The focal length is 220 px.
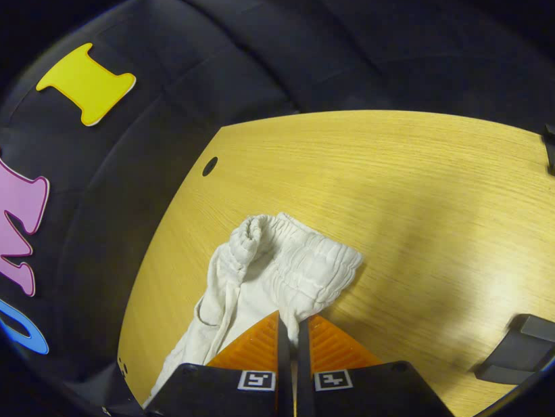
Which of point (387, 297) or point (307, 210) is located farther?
point (307, 210)

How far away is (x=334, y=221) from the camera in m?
0.188

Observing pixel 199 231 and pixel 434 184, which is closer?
pixel 434 184

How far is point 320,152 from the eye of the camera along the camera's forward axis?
249 millimetres

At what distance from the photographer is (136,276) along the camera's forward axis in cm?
53.6

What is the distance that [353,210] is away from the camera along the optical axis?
0.180 metres

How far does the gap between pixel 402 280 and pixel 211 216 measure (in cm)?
30.3

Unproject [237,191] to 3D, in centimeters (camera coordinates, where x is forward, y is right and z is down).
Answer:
(33.1, -6.2, -2.9)

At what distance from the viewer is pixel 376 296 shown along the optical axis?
12.9 cm

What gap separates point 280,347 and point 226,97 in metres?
0.680

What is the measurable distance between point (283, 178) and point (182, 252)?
24.2 centimetres

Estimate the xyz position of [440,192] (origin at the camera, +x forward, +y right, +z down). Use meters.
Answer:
(0.131, 0.124, -0.016)

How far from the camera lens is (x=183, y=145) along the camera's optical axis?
0.554m

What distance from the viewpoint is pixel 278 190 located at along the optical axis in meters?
0.266

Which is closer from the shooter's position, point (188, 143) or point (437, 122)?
point (437, 122)

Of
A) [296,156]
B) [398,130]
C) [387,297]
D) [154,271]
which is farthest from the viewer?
[154,271]

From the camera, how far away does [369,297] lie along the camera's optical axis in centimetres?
13.2

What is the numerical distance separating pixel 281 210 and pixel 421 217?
0.148 m

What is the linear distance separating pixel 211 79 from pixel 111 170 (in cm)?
39.6

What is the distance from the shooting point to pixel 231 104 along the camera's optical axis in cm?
58.4

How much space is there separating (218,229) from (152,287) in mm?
274

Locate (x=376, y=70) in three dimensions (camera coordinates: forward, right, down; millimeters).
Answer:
(391, 235, -395)

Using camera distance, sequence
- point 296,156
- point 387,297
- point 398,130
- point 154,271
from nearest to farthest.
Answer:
point 387,297 < point 398,130 < point 296,156 < point 154,271
